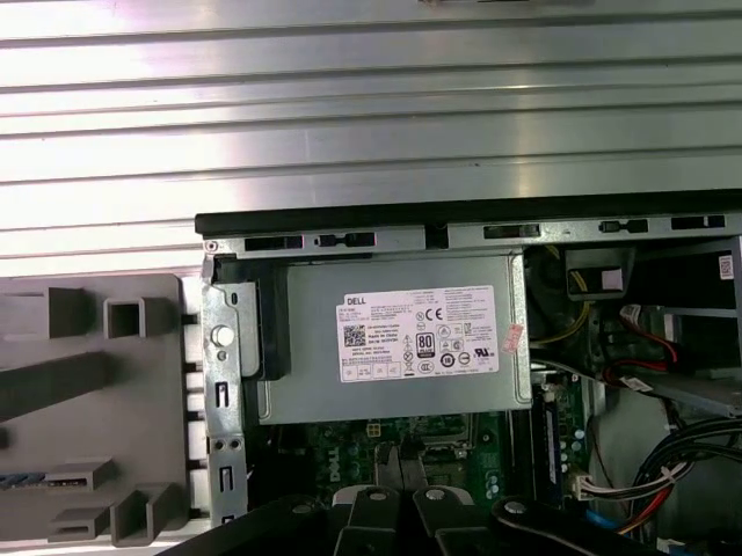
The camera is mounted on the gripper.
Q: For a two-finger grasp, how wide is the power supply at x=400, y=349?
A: 7.8 cm
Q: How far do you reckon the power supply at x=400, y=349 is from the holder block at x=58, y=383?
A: 25.2 cm
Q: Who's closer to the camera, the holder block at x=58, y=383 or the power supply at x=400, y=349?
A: the power supply
